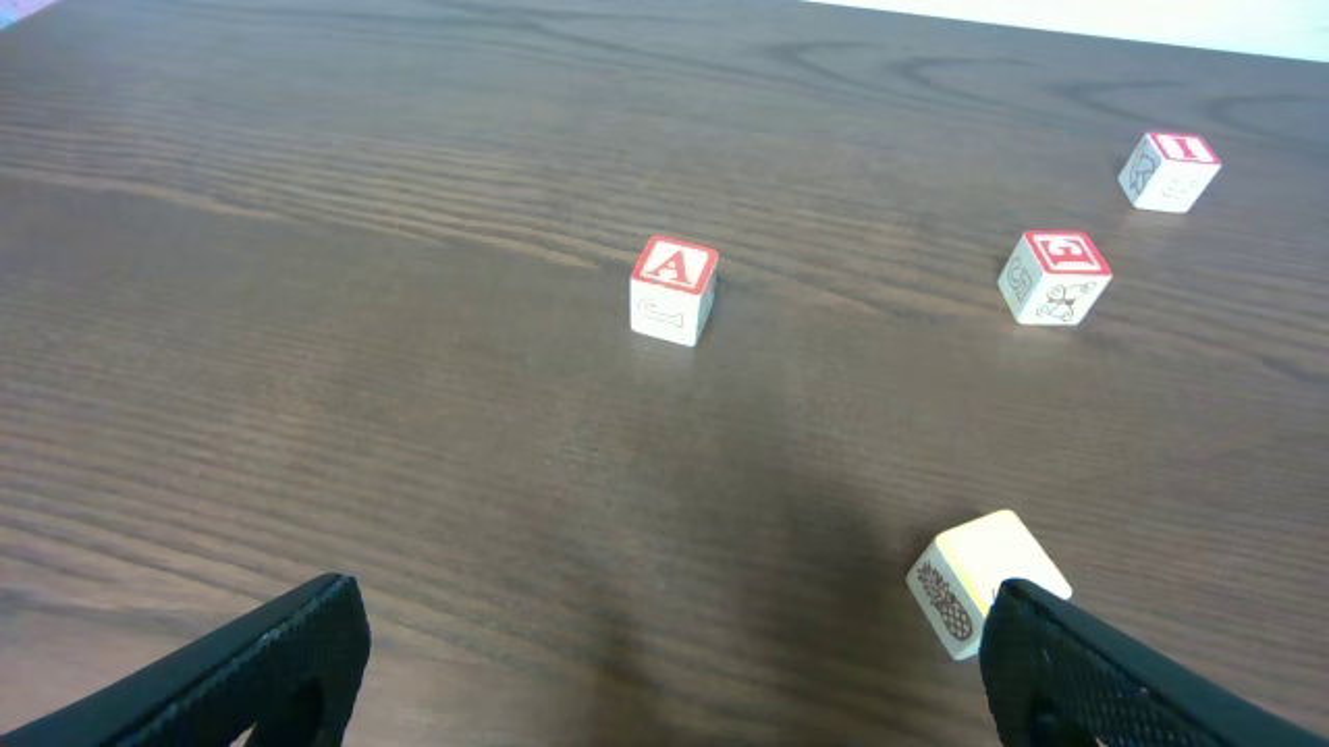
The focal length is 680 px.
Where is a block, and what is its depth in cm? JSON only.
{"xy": [981, 552], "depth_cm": 19.9}
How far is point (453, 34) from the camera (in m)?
0.467
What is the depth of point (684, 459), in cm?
25.3
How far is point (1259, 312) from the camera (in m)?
0.319
